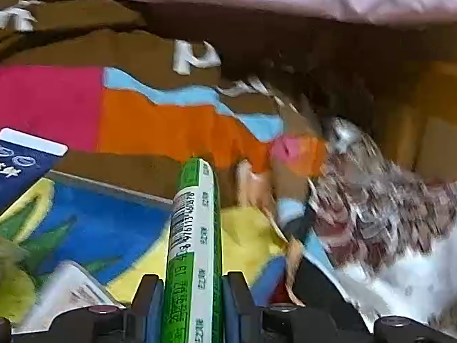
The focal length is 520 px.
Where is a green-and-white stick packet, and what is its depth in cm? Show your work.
Location: (195, 281)
Edge pixels: (165, 292), (221, 297)
Span in pixels = √((221 − 165)² + (297 − 292)²) = 56 px
True span ≈ 1.5 cm
Depth = focal length × true span ÷ span in pixels = 520 × 1.5 ÷ 56 = 13.9 cm
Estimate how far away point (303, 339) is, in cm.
8.7
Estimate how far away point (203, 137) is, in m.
0.451
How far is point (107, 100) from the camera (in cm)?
46.1
